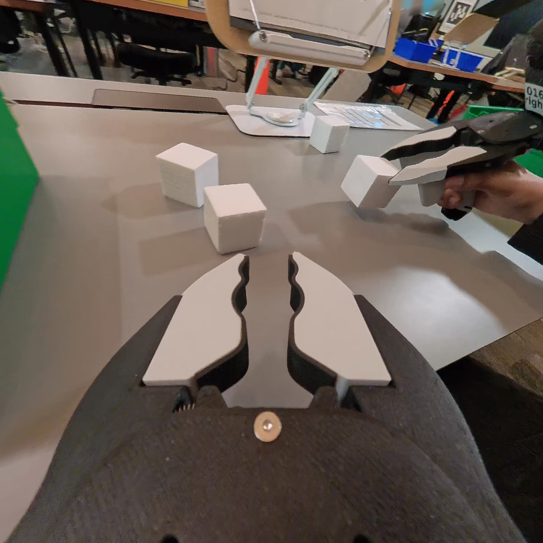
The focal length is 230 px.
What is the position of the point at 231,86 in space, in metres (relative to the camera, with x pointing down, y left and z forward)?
(-2.656, 0.577, 3.264)

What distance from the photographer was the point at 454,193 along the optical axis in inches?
12.06

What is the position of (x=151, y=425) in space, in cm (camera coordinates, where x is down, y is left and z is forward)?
(3.4, 2.6, 5.0)

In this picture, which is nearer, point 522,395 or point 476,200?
point 522,395

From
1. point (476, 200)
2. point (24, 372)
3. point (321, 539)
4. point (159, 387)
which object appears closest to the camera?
point (321, 539)

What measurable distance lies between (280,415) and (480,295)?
31.4 cm

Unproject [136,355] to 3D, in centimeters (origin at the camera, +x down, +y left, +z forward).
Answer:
(2.6, 4.1, 6.9)

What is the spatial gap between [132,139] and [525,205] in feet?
1.809

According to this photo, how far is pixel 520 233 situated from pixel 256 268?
0.346m

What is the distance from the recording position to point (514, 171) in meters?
0.261

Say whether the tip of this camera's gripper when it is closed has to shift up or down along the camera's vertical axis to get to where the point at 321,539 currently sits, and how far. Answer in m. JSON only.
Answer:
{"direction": "down", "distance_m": 0.052}

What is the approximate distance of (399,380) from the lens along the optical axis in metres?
0.063

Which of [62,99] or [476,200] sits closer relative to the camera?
[476,200]

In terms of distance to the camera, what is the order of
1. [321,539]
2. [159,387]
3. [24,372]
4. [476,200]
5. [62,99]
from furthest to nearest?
[62,99] → [476,200] → [24,372] → [159,387] → [321,539]

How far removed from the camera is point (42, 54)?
273.3 cm

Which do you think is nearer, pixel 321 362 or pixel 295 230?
pixel 321 362

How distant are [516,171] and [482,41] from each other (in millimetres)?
7673

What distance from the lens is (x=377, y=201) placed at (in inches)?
11.91

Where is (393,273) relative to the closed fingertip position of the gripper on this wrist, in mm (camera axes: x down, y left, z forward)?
(12, -142, 117)

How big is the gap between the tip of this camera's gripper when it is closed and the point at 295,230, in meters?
0.149

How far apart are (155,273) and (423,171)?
307 millimetres

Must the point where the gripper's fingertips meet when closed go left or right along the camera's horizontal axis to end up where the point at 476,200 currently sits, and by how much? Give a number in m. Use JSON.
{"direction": "right", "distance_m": 0.283}

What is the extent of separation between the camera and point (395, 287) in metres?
0.248

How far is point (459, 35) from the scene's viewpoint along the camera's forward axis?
6.321 ft

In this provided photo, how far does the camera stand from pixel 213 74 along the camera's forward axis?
3362 millimetres

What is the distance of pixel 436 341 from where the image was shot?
21.2cm

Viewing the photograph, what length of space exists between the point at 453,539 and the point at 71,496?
65mm
